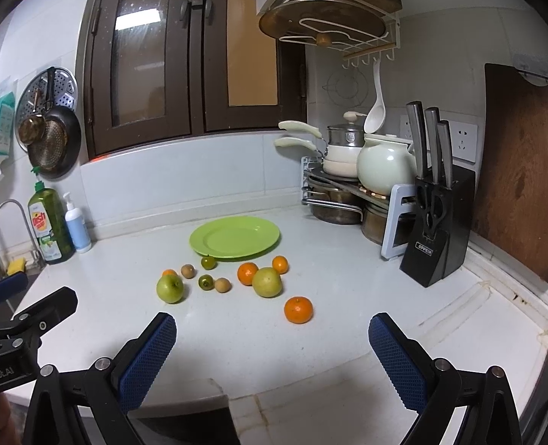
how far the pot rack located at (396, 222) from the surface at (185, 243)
504 mm
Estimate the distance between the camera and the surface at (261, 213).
750 mm
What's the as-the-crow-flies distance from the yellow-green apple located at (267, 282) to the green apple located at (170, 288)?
163 mm
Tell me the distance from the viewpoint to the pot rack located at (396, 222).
430 mm
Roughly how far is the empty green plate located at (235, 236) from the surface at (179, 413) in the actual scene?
441 mm
